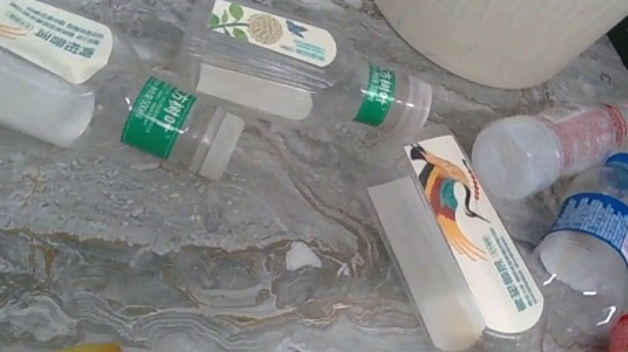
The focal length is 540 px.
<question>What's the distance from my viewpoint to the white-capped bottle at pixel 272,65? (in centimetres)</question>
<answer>The camera is 31.7 cm from the white-capped bottle at pixel 272,65.</answer>
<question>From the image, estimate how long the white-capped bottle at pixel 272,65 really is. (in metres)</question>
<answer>Somewhere around 0.159 m.</answer>
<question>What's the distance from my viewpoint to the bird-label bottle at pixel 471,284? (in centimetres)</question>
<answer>Approximately 28.3 cm.</answer>
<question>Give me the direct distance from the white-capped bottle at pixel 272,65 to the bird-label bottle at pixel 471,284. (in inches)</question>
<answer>Close to 6.6 in.</answer>
